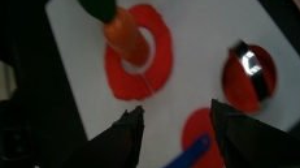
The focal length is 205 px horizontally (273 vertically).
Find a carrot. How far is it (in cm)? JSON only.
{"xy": [124, 32], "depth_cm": 24.0}
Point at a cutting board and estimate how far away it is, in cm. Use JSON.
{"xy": [247, 14], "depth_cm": 25.9}
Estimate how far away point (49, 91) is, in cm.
36.9
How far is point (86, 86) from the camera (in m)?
0.338
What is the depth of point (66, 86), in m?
0.355
